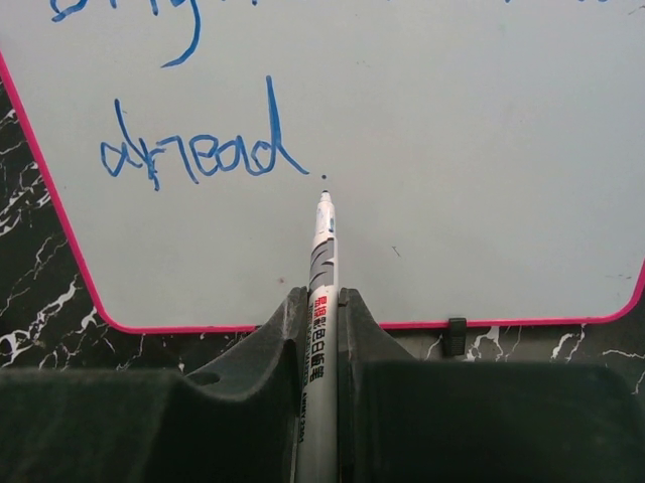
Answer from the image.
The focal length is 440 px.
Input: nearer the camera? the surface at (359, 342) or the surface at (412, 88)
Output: the surface at (359, 342)
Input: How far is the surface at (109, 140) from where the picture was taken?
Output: 11.1 inches
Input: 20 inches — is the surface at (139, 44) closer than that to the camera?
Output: yes
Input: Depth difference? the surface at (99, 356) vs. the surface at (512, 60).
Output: 5.4 inches
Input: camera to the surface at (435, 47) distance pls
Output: 9.4 inches
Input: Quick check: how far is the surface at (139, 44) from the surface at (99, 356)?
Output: 10.2 inches
